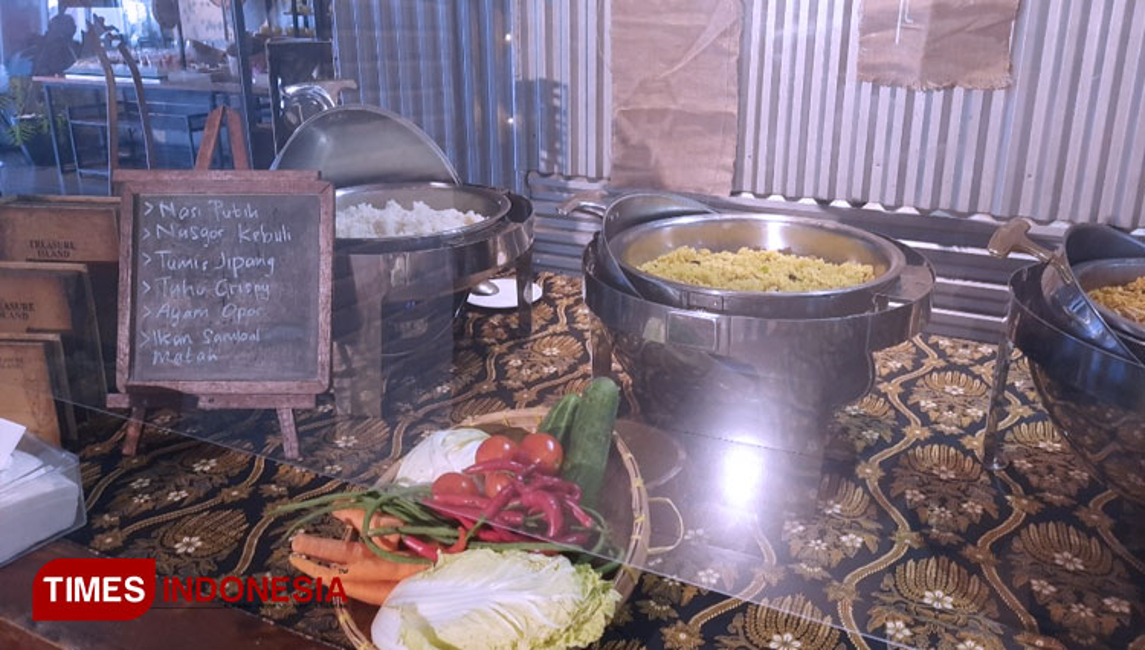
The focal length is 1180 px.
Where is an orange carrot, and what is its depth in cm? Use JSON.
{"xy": [358, 569], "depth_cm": 142.3}
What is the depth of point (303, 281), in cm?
164.2
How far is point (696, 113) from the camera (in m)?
1.276
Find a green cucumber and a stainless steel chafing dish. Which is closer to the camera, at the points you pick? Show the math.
Green cucumber: pixel (591, 438), depth ≈ 141.2 cm
Stainless steel chafing dish: pixel (754, 345), depth ≈ 122.4 cm
Comparison: 122.4 < 141.2
Closer to the camera: stainless steel chafing dish
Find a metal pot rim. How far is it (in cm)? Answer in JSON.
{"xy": [803, 222], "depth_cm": 130.2}
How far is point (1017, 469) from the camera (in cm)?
129.5
